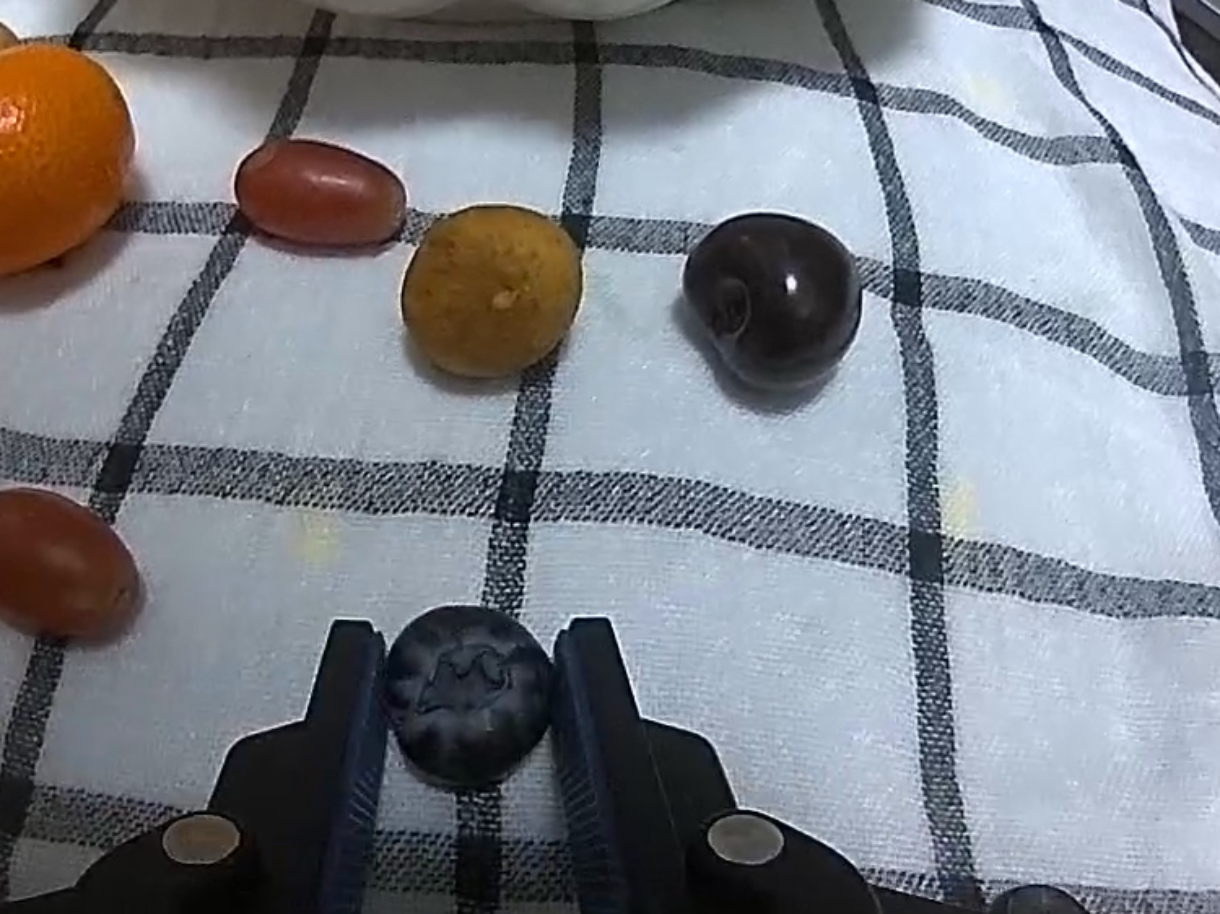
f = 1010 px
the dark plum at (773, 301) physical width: 2.6 centimetres
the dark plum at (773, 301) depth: 14.4 centimetres
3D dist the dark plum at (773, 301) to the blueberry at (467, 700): 7.3 centimetres
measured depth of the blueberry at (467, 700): 11.4 centimetres
